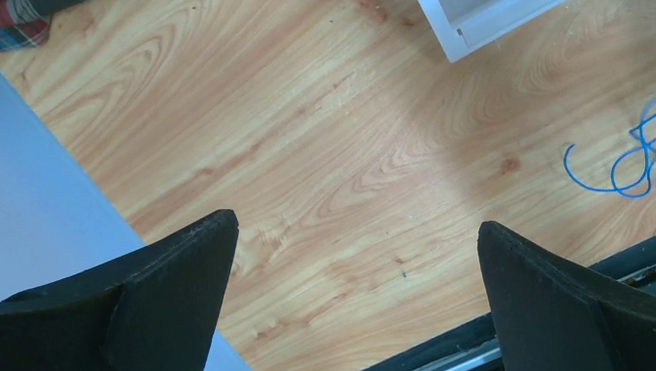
camera to the surface at (367, 10) longer than camera to the surface at (57, 265)? (yes/no) no
Which is the far one, the surface at (119, 199) or the surface at (438, 141)? surface at (119, 199)
From the surface at (591, 289), how far is the surface at (33, 71) in centimetres? 48.4
